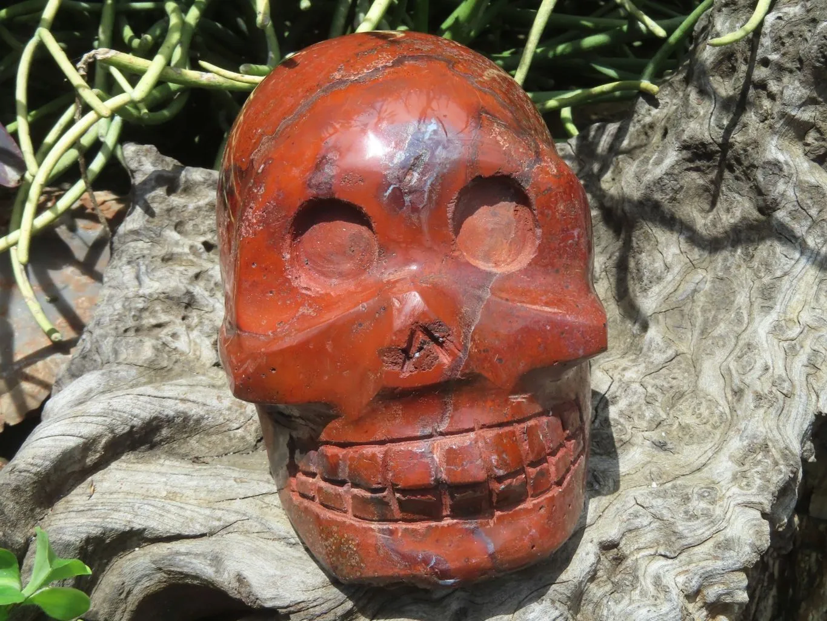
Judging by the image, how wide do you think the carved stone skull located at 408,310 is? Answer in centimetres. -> 10.1 centimetres.
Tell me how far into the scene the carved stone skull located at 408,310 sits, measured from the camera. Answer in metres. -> 0.343 metres.
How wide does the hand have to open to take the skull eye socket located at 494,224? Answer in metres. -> 0.022 metres.
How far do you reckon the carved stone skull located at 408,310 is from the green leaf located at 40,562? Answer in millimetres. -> 120 millimetres.
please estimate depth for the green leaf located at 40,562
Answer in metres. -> 0.353 metres.
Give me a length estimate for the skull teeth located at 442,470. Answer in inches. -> 3.1 inches.
